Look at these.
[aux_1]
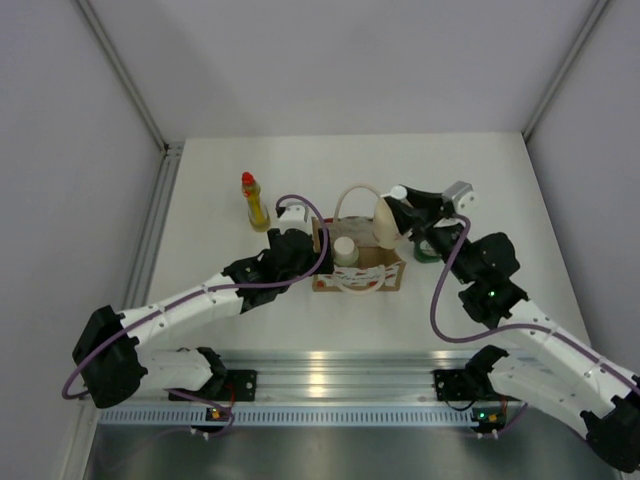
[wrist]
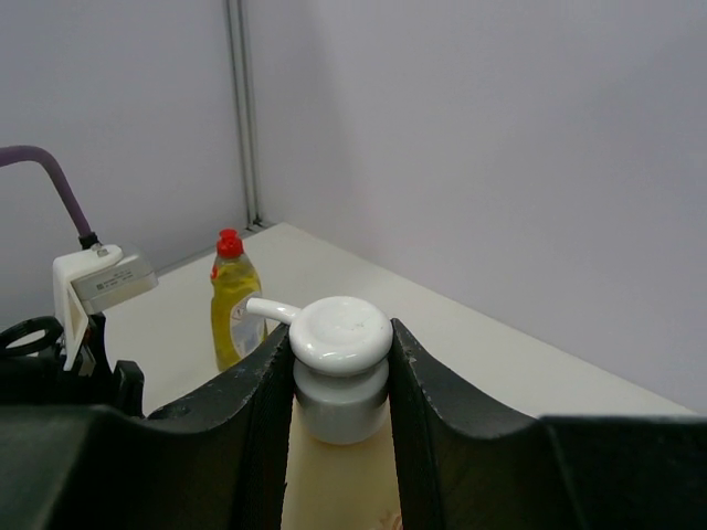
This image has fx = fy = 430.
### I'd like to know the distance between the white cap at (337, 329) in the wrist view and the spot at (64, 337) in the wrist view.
Approximately 197 mm

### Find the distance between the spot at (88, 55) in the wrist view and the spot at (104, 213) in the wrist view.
Approximately 256 mm

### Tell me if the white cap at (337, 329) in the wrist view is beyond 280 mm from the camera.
Nope

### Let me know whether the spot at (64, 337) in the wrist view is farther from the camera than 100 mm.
Yep

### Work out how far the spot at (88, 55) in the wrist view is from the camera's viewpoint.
Approximately 656 mm

